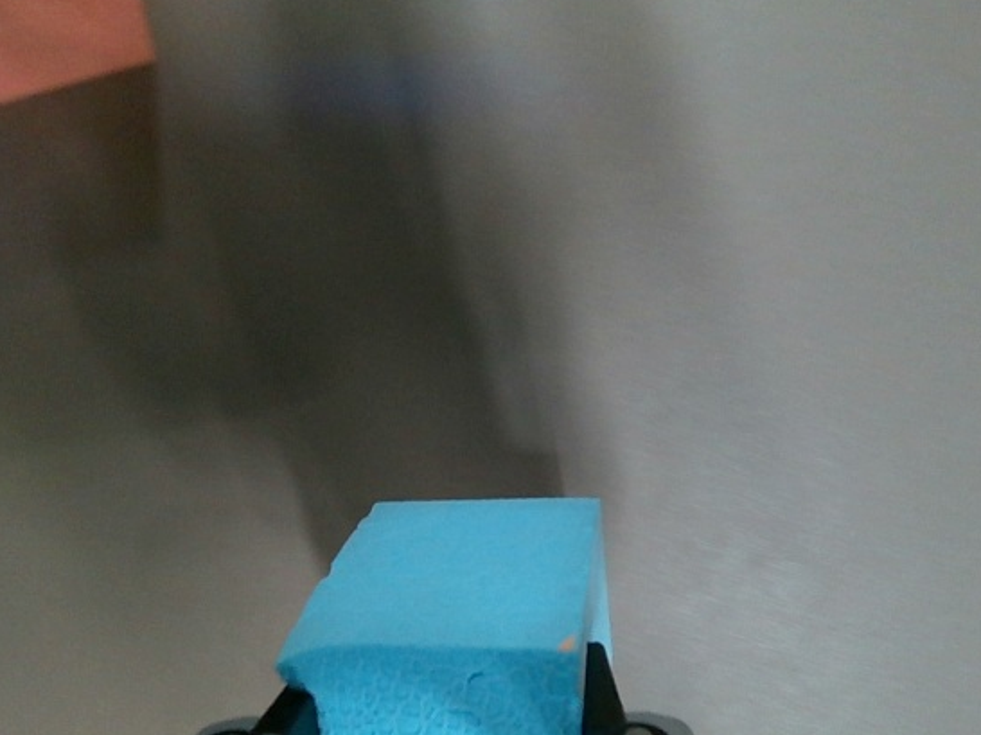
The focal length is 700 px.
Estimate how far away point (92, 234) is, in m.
0.211
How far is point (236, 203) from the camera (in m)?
0.206
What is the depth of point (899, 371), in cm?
19.5
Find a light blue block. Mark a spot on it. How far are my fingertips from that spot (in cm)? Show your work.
Where the fingertips would meet: at (458, 674), depth ~ 16.4 cm
Light blue block: at (446, 629), depth ~ 12.1 cm
Ahead = object depth - fingertip depth = 12.1 - 16.4 = -4.3 cm
Right of the fingertips ~ 0.1 cm
Down from the fingertips ~ -2.4 cm
Distance = sqrt(ahead**2 + right**2 + down**2) = sqrt((-4.3)**2 + 0.1**2 + (-2.4)**2) = 4.9 cm
